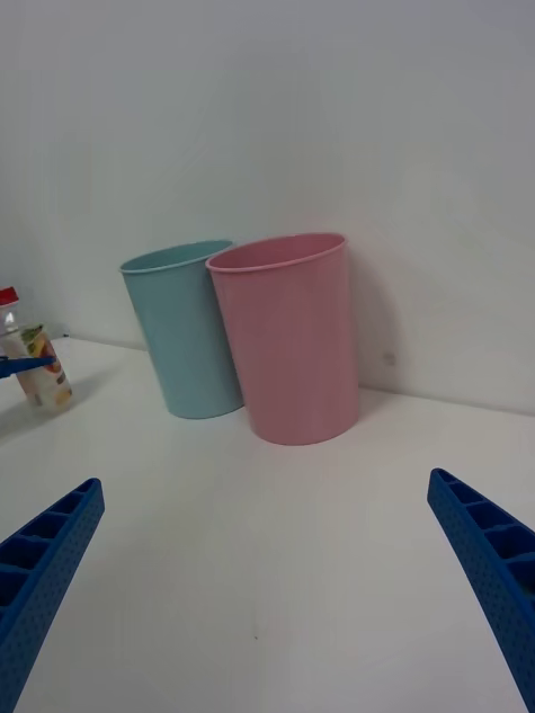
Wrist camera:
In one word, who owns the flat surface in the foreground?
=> Indeterminable.
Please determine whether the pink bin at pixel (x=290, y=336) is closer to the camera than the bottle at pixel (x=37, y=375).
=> Yes.
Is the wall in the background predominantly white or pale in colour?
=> Yes, it is.
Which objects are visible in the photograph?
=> A pink bin, a light blue bin, a bottle with a red cap and blue gripper fingers are visible on or above a flat surface.
